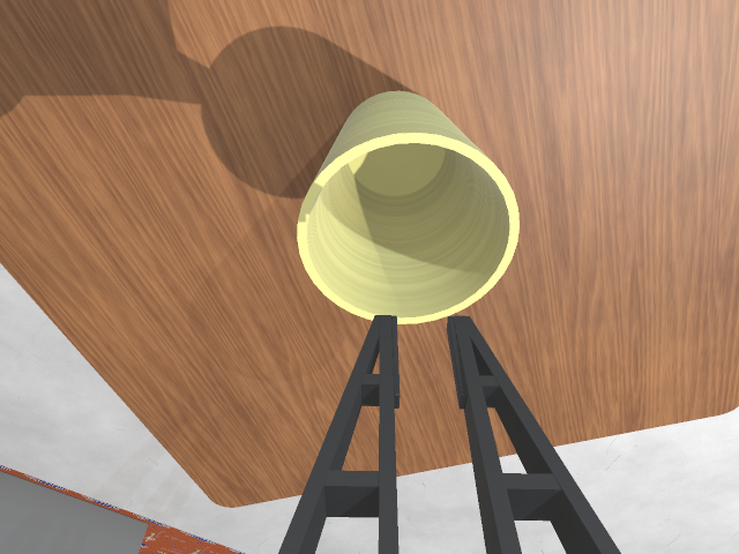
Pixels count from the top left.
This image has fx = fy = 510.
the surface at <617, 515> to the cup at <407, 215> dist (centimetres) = 33.0
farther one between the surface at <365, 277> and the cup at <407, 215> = cup at <407, 215>
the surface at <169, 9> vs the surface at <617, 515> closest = surface at <169, 9>
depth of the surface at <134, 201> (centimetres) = 23.8
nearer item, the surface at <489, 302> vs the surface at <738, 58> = surface at <738, 58>
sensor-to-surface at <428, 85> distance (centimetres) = 20.9
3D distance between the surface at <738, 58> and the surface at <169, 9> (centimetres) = 22.3
